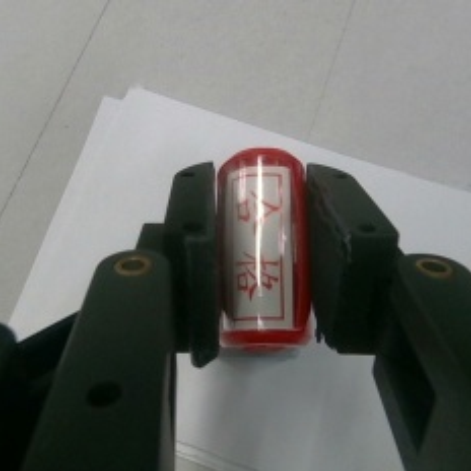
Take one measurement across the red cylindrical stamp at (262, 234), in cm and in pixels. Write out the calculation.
Physical size ~ 4.7 cm
Endpoints: (261, 148), (265, 345)
Apparent size = sqrt((265 - 261)**2 + (345 - 148)**2) = 197 px
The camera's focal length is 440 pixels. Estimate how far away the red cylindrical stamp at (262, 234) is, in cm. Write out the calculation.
Distance = focal length * physical size / apparent size = 440 * 4.7 / 197 = 10.5 cm
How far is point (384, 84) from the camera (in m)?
0.16
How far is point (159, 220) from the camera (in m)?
0.14
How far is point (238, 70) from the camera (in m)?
0.16
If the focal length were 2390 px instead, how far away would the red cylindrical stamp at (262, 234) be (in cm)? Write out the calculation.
Distance = focal length * physical size / apparent size = 2390 * 4.7 / 197 = 57.0 cm
